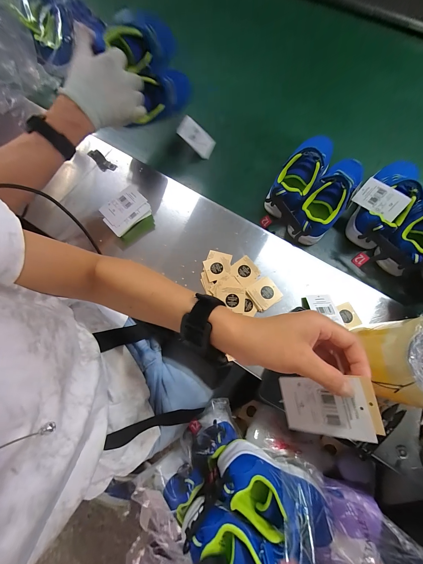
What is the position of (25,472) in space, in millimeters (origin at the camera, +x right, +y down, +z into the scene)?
(-142, 145, 168)

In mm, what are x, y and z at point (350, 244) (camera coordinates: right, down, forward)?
(282, -75, 449)

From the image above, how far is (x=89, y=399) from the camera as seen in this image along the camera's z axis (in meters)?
0.25

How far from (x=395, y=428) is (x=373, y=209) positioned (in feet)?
1.18

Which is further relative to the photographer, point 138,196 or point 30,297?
point 138,196

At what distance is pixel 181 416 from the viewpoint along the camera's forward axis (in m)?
0.40

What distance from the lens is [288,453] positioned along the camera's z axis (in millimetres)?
408

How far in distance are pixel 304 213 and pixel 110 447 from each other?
1.612 ft

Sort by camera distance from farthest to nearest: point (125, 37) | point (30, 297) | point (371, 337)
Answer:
point (125, 37) > point (371, 337) > point (30, 297)

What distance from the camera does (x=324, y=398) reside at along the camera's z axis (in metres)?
0.21

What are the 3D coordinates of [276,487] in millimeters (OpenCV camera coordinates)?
(94, 295, 318)

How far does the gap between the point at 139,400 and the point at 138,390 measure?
1.8cm

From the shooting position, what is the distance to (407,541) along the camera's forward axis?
1.058ft

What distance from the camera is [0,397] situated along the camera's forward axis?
0.540 feet

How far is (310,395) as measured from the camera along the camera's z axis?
0.22 meters

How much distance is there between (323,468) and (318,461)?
0.02 m

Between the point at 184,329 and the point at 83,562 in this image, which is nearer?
the point at 184,329

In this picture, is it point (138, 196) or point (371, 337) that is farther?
point (138, 196)

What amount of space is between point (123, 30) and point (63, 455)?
0.61 m

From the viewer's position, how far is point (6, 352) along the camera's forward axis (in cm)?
17.3

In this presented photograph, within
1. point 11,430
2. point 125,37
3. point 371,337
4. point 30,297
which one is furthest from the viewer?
point 125,37

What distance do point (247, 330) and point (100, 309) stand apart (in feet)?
1.04

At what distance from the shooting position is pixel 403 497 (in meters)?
0.41
